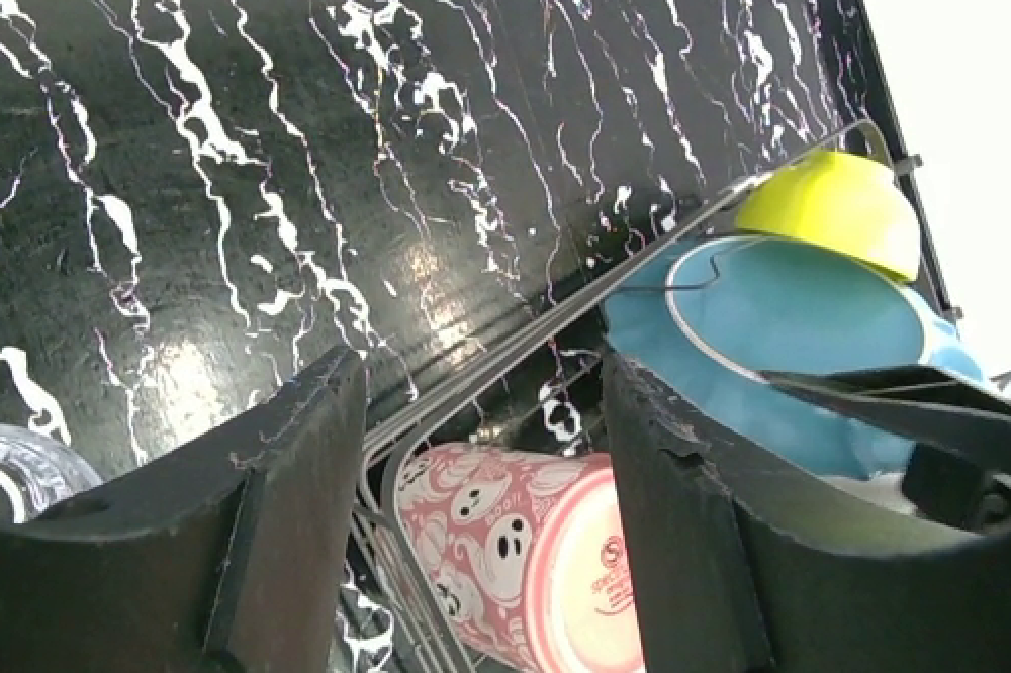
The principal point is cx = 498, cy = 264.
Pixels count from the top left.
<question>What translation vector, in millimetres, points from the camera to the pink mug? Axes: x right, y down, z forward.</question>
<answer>(7, 100, 297)</answer>
